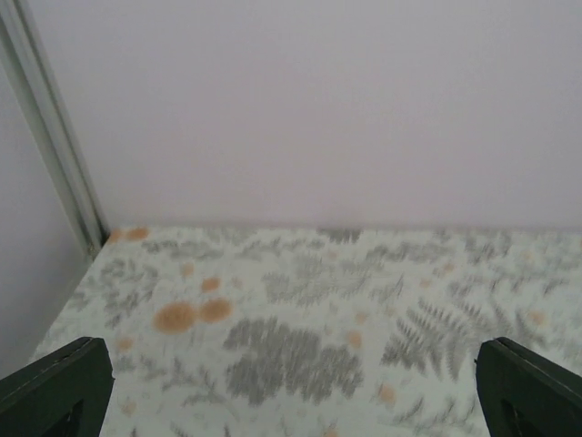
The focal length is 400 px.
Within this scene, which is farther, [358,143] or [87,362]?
[358,143]

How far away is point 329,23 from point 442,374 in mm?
331

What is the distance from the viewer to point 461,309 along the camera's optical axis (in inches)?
15.64

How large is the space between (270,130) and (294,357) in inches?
9.35

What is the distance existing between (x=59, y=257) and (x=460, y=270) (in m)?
0.46

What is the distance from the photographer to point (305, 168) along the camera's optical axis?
463 mm

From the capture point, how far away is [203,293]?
420mm

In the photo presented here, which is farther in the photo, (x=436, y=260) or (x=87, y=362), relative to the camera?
(x=436, y=260)

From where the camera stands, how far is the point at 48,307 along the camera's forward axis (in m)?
0.43

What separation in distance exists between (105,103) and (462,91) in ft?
1.24

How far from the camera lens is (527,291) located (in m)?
0.42

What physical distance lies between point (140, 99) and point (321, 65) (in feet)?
0.64

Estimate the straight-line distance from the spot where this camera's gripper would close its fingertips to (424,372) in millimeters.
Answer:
290

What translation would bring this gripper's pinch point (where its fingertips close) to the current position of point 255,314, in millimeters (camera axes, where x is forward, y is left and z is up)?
(301, 37, -62)

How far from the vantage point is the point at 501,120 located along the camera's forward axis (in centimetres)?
41.6

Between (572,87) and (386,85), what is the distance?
7.29 inches

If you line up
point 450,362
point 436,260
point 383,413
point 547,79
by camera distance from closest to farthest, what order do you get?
point 383,413
point 450,362
point 547,79
point 436,260

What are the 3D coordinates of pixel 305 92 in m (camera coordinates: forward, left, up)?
(0.406, -0.014, 0.130)

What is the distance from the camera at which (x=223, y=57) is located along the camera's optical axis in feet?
1.27

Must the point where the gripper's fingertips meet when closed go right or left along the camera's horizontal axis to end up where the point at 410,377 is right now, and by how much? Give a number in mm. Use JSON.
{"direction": "right", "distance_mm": 102}

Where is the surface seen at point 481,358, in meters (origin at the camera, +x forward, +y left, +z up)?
(0.093, -0.045, -0.033)

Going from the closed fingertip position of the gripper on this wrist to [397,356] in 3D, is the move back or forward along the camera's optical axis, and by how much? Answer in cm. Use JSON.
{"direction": "forward", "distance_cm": 26.0}

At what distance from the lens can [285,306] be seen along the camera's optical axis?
40.4 cm

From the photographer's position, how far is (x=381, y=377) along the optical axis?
0.34m

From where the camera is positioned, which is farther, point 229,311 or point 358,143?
point 358,143

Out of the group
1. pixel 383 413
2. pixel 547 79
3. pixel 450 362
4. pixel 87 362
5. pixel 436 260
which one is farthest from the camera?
pixel 436 260

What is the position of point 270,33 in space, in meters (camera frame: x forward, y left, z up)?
(0.372, 0.020, 0.176)
